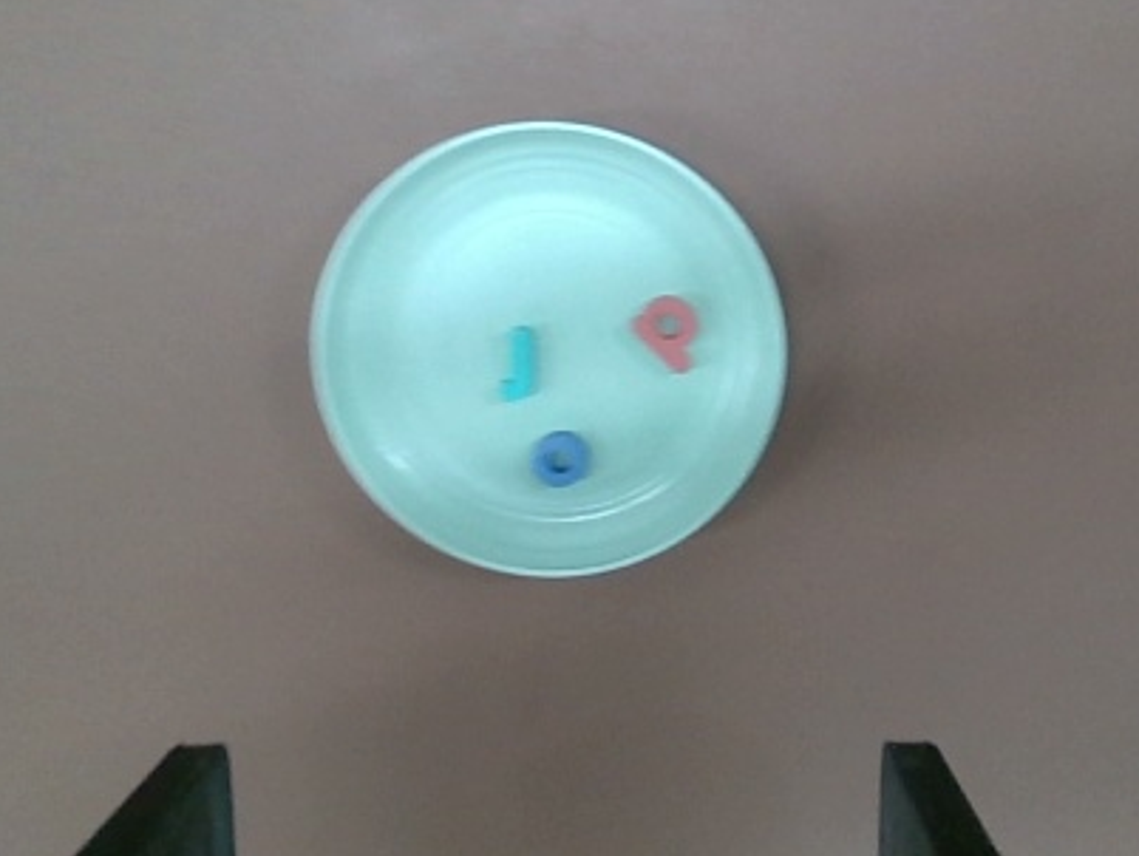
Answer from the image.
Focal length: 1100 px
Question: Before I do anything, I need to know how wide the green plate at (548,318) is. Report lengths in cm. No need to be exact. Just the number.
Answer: 20

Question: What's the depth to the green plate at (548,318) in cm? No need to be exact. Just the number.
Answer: 48

